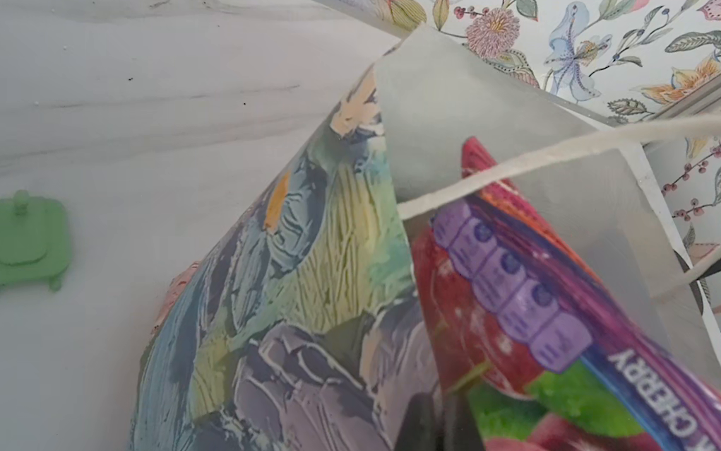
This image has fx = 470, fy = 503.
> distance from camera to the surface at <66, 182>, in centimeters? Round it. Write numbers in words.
thirty-five centimetres
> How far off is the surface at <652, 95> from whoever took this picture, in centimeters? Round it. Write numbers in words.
eighty-two centimetres
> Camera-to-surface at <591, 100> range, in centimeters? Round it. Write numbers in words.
eighty-two centimetres
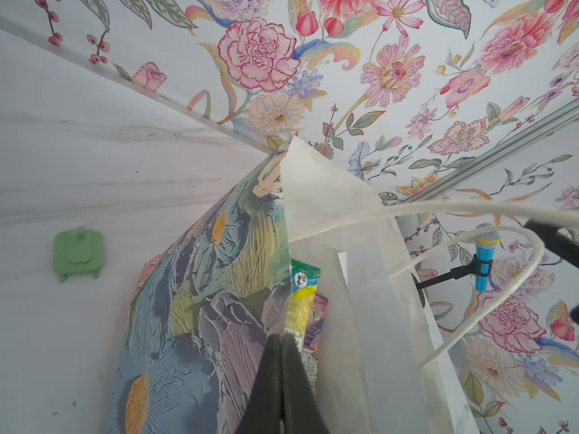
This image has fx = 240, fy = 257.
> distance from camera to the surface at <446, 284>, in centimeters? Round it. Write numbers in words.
eighty-four centimetres
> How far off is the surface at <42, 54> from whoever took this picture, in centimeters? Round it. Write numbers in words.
thirty-five centimetres
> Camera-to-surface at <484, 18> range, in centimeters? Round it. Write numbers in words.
forty-nine centimetres
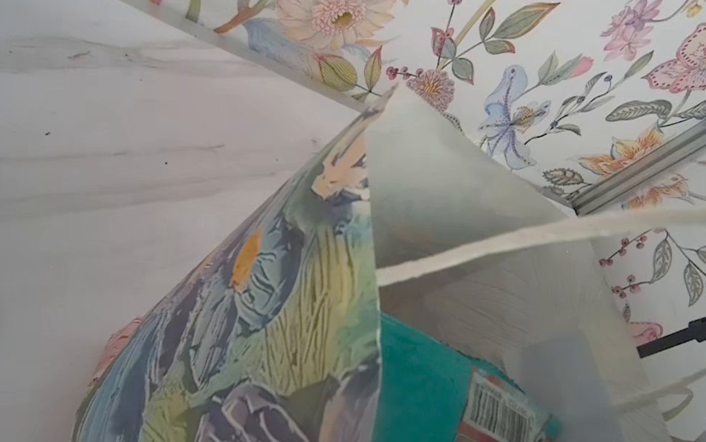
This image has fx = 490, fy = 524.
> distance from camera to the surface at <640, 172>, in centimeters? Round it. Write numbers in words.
ninety-one centimetres
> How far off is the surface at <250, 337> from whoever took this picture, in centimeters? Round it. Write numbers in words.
thirteen centimetres
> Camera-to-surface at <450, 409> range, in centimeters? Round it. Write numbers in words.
eighteen centimetres
